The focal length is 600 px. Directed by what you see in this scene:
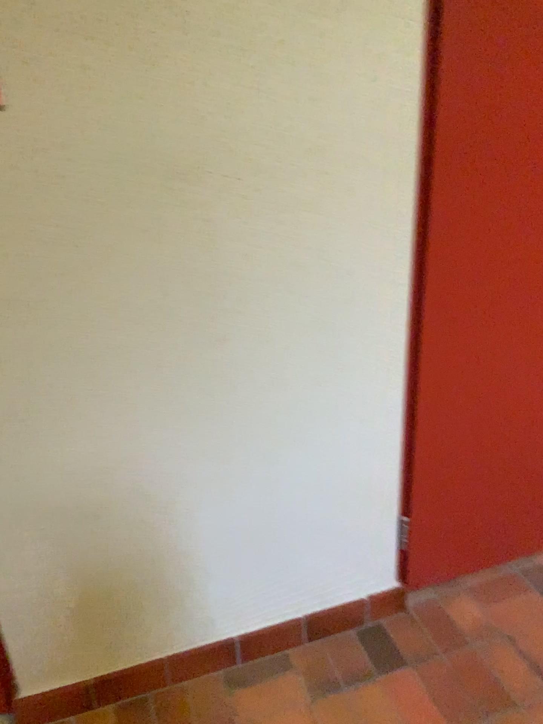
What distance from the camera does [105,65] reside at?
1079 mm

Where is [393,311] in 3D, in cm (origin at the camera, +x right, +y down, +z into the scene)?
(29, -10, 144)

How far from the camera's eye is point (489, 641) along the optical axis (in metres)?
1.76

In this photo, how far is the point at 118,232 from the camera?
1.20 m

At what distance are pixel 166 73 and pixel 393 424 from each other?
3.24 ft

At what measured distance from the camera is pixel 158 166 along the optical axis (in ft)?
3.85

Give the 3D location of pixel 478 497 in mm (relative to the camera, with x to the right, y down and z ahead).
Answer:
(628, 435, 1817)

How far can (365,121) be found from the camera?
4.09ft

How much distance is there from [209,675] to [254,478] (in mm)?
623

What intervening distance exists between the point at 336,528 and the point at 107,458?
67 cm

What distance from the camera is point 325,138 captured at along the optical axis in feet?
4.07

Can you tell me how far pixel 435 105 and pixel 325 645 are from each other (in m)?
1.48

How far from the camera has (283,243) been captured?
4.28ft

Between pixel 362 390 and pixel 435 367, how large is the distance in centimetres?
23

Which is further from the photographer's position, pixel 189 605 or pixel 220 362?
pixel 189 605

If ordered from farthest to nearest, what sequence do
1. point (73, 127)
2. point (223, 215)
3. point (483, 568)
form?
point (483, 568)
point (223, 215)
point (73, 127)

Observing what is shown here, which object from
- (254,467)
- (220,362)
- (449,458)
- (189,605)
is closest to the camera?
(220,362)

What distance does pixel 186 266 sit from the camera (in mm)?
1264

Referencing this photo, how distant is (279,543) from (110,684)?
1.95 ft

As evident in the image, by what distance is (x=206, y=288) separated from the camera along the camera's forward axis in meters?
1.29

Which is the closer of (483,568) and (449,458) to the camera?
(449,458)

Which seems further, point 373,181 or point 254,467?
point 254,467

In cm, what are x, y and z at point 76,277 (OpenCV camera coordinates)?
(-39, -15, 121)
